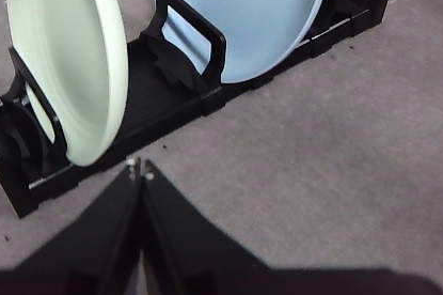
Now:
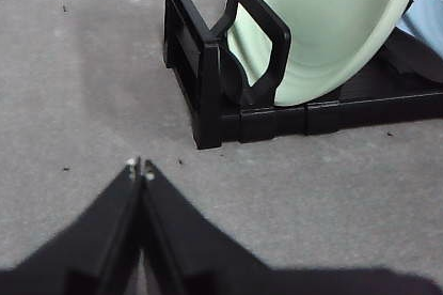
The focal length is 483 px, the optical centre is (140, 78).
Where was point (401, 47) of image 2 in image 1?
[168, 56]
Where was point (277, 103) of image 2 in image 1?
[72, 160]
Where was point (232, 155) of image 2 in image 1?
[47, 215]
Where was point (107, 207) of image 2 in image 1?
on the gripper
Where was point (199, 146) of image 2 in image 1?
[20, 216]
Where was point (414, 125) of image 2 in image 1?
[182, 130]
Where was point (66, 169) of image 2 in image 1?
out of view
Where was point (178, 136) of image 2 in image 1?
[2, 210]
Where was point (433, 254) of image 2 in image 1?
hidden
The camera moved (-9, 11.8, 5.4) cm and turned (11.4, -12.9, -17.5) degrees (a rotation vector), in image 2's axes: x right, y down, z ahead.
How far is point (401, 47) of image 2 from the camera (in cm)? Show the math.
In image 1: (168, 56)
Lens distortion: small
Corrected for the turn = (168, 56) rotated by (-11.4, 12.9, 17.5) degrees = (271, 180)
Shift in y = 180 − 47 = 133 px
Pixels from centre = 180 − 78 = 102 px
Depth = (focal length × move down − pixels from centre × move ahead) ÷ shift = (483 × 11.8 − 102 × 5.4) ÷ 133 = (5699.4 − 550.8) ÷ 133 = 5148.6 ÷ 133 = 38.7 cm
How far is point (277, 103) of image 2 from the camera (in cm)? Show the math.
In image 1: (72, 160)
Lens distortion: small
Corrected for the turn = (72, 160) rotated by (-11.4, 12.9, 17.5) degrees = (142, 252)
Shift in y = 252 − 103 = 149 px
Pixels from centre = 252 − 78 = 174 px
Depth = (focal length × move down − pixels from centre × move ahead) ÷ shift = (483 × 11.8 − 174 × 5.4) ÷ 149 = (5699.4 − 939.6) ÷ 149 = 4759.8 ÷ 149 = 31.9 cm
